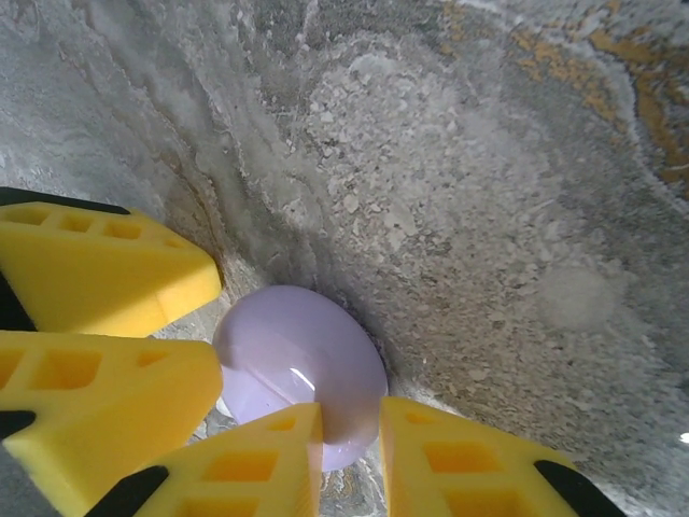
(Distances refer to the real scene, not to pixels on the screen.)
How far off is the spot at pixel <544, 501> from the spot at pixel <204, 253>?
4.1 inches
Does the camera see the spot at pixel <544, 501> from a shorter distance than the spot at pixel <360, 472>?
yes
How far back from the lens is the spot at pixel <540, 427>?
3.3 inches
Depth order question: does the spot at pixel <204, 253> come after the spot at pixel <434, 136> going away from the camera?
yes
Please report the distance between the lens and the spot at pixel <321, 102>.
3.5 inches
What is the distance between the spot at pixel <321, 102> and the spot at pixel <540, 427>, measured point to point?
3.2 inches
